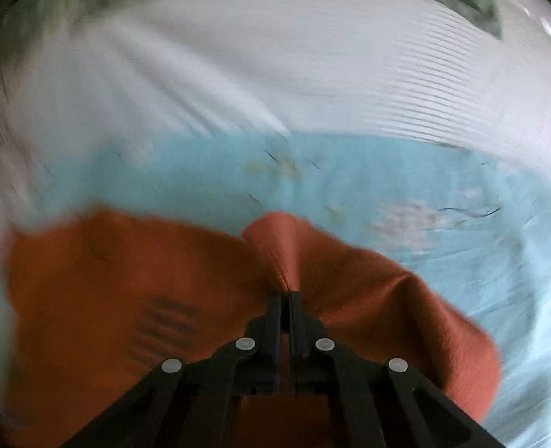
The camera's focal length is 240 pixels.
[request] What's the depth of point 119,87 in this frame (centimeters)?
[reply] 27.8 centimeters
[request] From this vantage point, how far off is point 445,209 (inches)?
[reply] 7.9 inches
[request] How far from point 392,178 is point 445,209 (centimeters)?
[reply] 6.9 centimeters
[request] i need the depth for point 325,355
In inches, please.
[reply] 2.7 inches
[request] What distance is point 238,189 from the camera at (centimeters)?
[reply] 26.2 centimeters
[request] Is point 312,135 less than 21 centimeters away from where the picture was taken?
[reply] no
